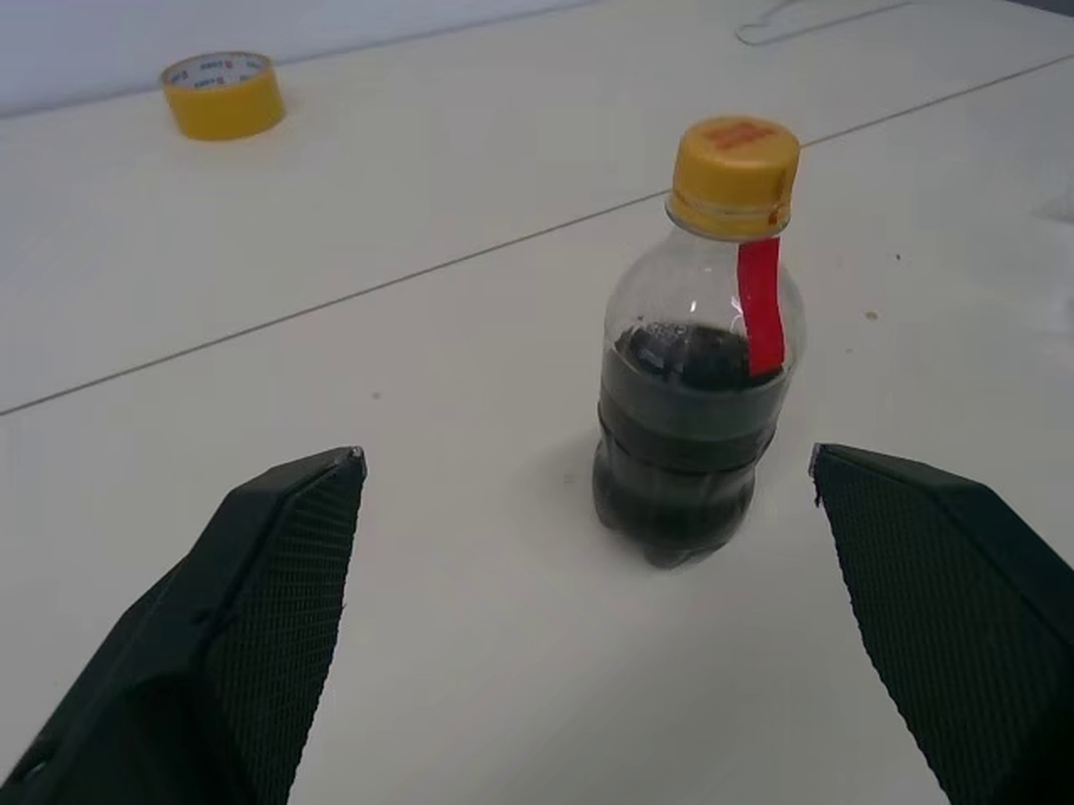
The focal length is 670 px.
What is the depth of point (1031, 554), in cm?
6.7
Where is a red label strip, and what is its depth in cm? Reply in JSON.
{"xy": [759, 259], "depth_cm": 16.7}
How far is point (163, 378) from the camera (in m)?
0.337
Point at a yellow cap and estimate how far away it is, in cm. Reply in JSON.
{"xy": [735, 166], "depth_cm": 15.0}
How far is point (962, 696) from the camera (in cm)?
7.0
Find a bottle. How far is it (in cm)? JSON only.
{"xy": [702, 319], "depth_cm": 18.4}
